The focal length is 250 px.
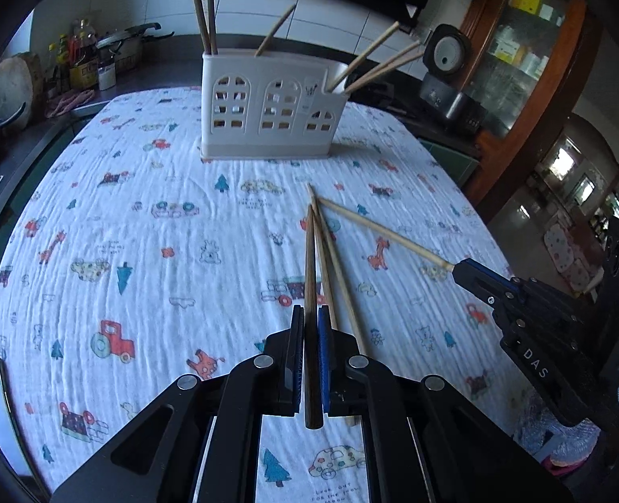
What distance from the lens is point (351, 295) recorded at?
228 mm

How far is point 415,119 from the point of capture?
0.767 metres

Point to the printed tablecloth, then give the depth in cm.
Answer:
(109, 240), 19.3 cm

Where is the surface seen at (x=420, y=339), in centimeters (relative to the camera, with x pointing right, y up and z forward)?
(10.9, -8.7, 21.5)

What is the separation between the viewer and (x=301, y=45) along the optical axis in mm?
812

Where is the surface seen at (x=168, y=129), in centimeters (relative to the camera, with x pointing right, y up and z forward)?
(-23.7, 20.5, 33.0)

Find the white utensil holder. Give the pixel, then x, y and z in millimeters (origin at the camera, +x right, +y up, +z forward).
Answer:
[269, 108], at (-50, 176, 267)

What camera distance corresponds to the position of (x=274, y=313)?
19.9 centimetres

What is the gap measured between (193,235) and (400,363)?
230 millimetres

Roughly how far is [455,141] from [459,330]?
0.884 m

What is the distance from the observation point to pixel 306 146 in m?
0.334

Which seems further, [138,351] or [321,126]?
[321,126]

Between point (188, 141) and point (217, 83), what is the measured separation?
0.420ft

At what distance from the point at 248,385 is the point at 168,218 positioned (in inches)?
8.55

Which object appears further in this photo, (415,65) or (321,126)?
(415,65)

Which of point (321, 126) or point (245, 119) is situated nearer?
point (245, 119)

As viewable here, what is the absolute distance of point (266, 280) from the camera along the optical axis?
21.7cm

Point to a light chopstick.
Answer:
(389, 232)

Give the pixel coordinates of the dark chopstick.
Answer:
(309, 264)

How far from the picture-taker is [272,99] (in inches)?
10.09

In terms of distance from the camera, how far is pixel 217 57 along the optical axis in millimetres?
193
